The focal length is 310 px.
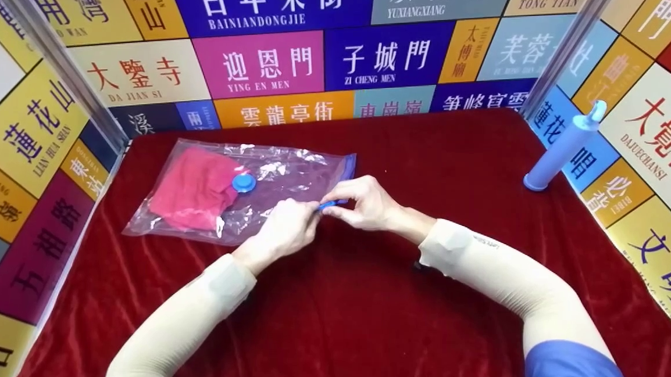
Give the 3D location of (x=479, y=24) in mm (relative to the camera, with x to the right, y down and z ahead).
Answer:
(337, -384, 744)

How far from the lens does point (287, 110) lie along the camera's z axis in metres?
0.87

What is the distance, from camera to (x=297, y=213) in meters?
0.53

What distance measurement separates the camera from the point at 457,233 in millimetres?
488

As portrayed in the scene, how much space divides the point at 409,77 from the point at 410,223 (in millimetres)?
485

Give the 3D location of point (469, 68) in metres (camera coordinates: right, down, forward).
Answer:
(0.352, -0.317, 0.831)

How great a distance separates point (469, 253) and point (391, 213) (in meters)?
0.13

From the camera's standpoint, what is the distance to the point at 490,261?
1.493 ft

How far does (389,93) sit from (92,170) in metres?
0.82

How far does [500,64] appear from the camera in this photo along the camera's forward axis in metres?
0.83

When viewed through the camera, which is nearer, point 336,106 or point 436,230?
point 436,230

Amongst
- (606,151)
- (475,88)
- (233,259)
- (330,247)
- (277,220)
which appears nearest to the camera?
(233,259)

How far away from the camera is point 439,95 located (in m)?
0.89

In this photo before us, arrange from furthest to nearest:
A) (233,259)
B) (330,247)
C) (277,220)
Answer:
(330,247) > (277,220) > (233,259)

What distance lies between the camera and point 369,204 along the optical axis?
516 mm

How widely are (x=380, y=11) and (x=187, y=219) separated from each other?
2.048 feet

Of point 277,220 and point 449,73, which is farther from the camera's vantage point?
point 449,73

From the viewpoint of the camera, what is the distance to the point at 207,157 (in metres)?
0.76

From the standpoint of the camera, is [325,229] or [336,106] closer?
[325,229]

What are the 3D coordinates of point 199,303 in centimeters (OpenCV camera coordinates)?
(-19.1, 16.2, 41.8)

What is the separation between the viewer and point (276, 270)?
0.61m

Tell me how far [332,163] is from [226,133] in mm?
330

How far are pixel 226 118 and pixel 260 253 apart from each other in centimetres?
52.2
